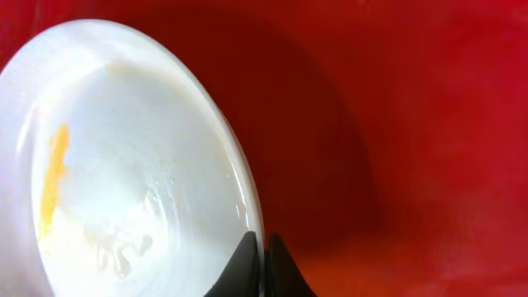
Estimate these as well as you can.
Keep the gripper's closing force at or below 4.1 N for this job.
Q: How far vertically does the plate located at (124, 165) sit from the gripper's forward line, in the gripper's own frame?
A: Up: 0.012 m
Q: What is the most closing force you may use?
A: 4.1 N
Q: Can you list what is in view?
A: I can see a white plate-like object, a red surface, and dark gripper tips at the bottom edge.
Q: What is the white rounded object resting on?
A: A red surface
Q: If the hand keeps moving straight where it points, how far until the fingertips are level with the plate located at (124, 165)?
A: 0.037 m
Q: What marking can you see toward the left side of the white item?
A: There is a yellow-orange streak on its pale surface.
